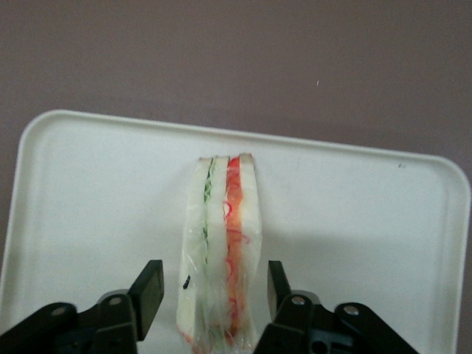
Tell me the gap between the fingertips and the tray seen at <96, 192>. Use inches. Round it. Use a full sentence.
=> The tray seen at <96, 192> lies roughly 6 inches from the fingertips.
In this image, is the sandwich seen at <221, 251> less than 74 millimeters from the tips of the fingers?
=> yes
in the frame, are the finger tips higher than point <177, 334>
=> Yes.
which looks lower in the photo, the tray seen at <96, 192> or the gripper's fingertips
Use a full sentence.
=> In the photo, the gripper's fingertips appear lower than the tray seen at <96, 192>.
